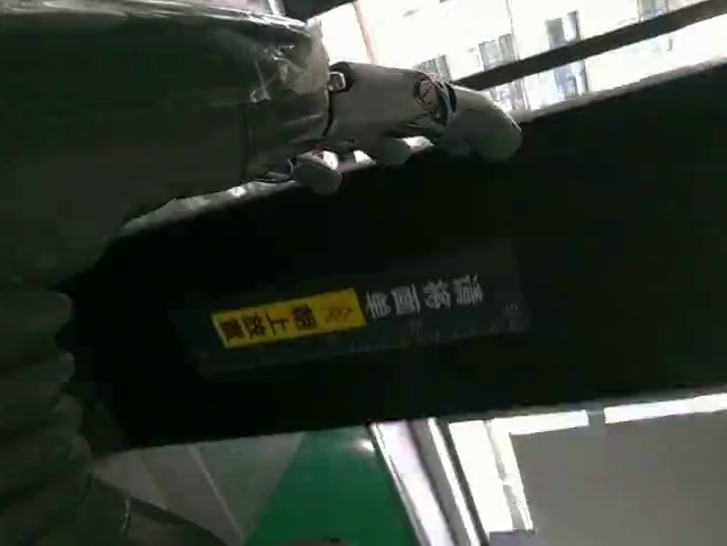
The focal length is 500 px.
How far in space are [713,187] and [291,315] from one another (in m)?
0.206

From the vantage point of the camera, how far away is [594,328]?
22.2cm

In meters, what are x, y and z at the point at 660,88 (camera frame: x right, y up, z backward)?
(0.113, 0.070, -0.181)

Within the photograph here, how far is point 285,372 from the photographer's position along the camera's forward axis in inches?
11.41

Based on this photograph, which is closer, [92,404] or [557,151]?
[557,151]

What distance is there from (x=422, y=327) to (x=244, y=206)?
0.109m

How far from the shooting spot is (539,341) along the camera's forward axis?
233mm

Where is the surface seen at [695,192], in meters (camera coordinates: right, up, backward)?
(0.133, 0.032, -0.189)

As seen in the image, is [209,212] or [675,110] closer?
[675,110]

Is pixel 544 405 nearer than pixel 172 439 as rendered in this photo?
Yes

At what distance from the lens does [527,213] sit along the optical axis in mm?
212

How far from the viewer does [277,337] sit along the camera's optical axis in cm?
28.2

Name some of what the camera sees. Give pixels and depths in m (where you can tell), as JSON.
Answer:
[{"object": "parcel", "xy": [412, 108]}, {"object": "black column", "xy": [459, 284], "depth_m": 0.235}]

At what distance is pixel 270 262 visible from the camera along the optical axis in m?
0.264

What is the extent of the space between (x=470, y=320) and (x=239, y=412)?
0.164 meters

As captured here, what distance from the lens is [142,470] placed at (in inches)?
14.17

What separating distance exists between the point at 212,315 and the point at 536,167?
0.639 ft

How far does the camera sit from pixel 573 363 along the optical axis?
0.760ft
